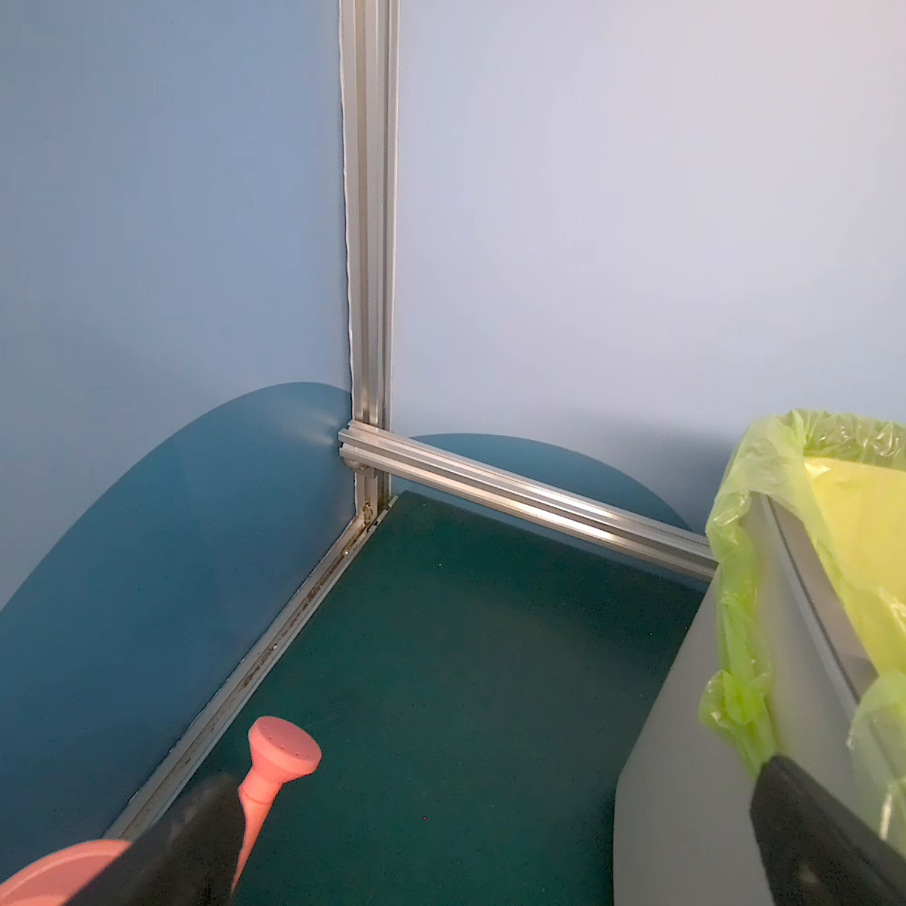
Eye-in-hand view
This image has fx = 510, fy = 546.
If this photo were cut into a left photo and a right photo, which one, right or left, would the bin at [671, 750] mostly fit into?
Right

On which side should I place a label so it stays clear of the bin at [671, 750], left or right?
Left

